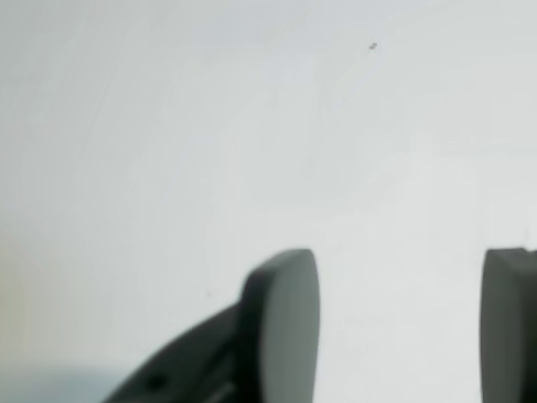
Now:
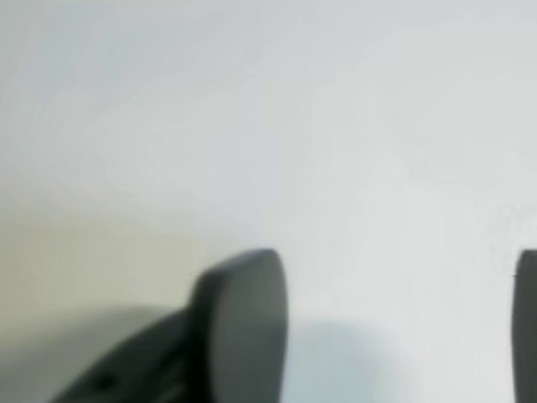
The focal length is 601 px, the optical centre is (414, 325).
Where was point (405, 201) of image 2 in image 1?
[444, 308]
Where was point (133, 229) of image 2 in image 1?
hidden
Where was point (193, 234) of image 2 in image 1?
hidden
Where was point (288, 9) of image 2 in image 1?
[341, 152]
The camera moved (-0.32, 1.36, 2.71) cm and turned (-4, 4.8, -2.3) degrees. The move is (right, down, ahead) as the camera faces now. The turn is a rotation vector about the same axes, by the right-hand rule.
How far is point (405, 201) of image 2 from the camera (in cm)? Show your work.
Match in image 1: (444, 308)
Lens distortion: small
Without the rotation = (444, 308) rotated by (4, -4.8, 2.3) degrees = (395, 266)
Parallax in y = 266 - 201 = 65 px
Pixels from centre = 266 - 325 = -59 px
Depth = (focal length × move down - pixels from centre × move ahead) / parallax = (601 × 1.36 - (-59) × 2.71) / 65 = (817.36 - (-159.89)) / 65 = 977.25 / 65 = 15.0 cm
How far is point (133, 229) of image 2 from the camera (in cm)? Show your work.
Match in image 1: hidden, so can't triangulate
Depth by eye ≈ 13.9 cm
